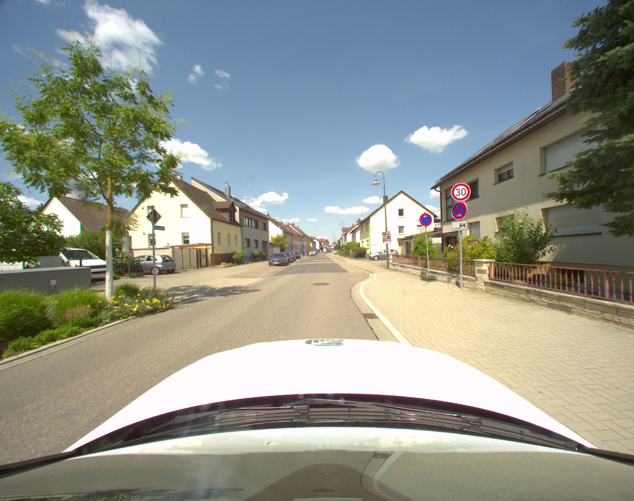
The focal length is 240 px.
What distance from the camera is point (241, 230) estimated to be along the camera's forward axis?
34.2 metres

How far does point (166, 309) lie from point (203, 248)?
1983cm

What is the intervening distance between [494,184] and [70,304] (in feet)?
60.5

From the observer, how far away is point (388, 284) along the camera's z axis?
1012cm

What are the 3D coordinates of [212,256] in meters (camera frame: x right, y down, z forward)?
(-11.63, 0.77, 25.23)

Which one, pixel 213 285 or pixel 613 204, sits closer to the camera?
pixel 613 204

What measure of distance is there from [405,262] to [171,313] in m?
14.9

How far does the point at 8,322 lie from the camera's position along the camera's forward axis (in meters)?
4.24

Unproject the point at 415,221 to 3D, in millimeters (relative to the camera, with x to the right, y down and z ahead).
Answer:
(14709, -4317, 37264)

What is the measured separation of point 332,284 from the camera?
35.6 ft

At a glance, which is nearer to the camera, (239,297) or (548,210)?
(239,297)

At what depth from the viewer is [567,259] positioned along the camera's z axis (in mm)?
9655

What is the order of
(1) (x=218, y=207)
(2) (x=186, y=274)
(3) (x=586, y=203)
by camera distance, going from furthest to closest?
(1) (x=218, y=207) > (2) (x=186, y=274) > (3) (x=586, y=203)

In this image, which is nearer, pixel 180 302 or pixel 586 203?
pixel 586 203

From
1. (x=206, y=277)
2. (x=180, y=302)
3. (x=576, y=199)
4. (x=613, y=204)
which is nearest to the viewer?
(x=613, y=204)

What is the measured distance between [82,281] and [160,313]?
211 inches

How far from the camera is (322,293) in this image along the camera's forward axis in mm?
8621

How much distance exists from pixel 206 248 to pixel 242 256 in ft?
15.3

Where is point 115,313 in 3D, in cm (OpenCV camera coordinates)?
(-529, 163, 610)

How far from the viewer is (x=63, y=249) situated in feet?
35.0

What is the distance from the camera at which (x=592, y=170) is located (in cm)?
498

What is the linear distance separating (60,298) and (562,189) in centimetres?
1179

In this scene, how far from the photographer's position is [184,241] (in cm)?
2572
